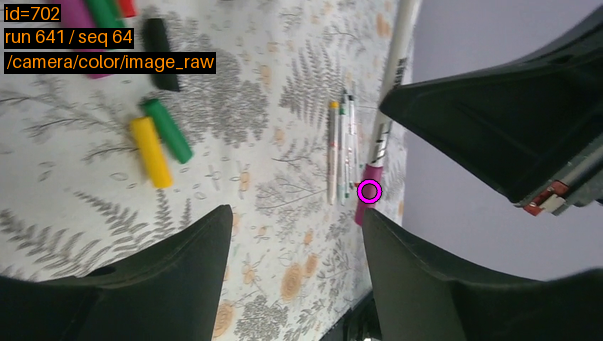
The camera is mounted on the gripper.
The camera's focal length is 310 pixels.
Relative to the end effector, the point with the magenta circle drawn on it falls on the right.
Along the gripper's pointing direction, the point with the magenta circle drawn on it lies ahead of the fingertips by 1 inch.
